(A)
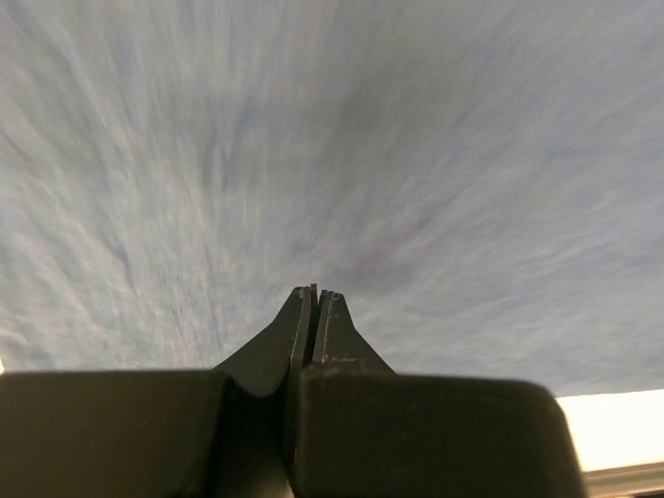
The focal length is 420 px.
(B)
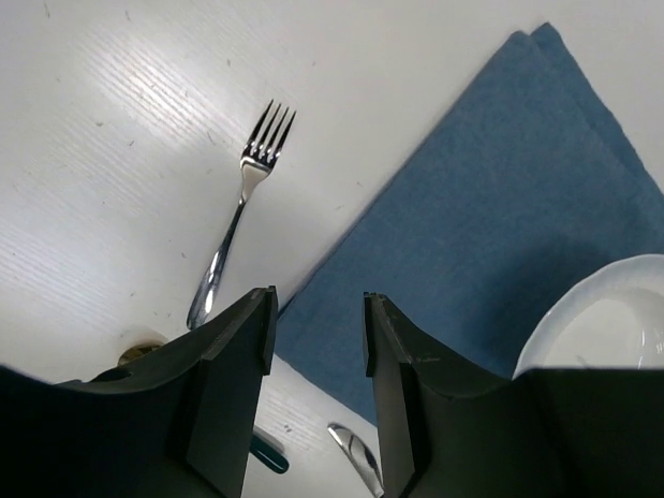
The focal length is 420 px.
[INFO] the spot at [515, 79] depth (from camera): 37.2 cm
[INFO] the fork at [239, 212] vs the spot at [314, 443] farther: the spot at [314, 443]
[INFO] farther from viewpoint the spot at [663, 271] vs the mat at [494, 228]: the mat at [494, 228]
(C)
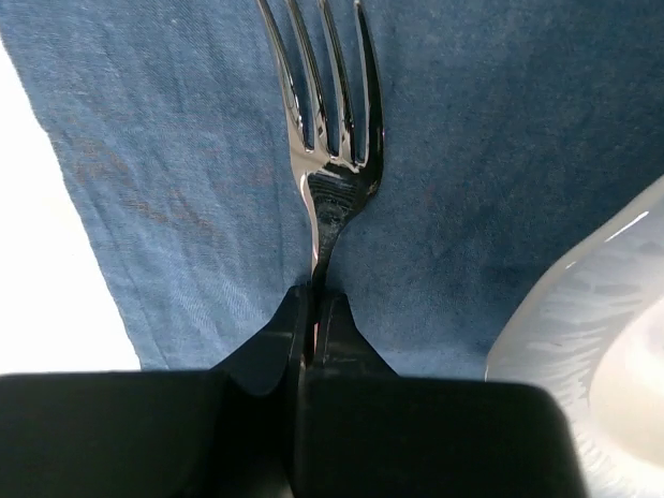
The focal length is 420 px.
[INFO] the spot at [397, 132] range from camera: 10.3 cm
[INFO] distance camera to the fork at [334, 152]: 10.8 cm
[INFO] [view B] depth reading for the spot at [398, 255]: 37.8 cm
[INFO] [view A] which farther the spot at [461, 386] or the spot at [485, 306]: the spot at [485, 306]
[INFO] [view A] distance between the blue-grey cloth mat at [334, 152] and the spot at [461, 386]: 14.5 cm
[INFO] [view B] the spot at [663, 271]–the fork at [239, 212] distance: 33.3 cm
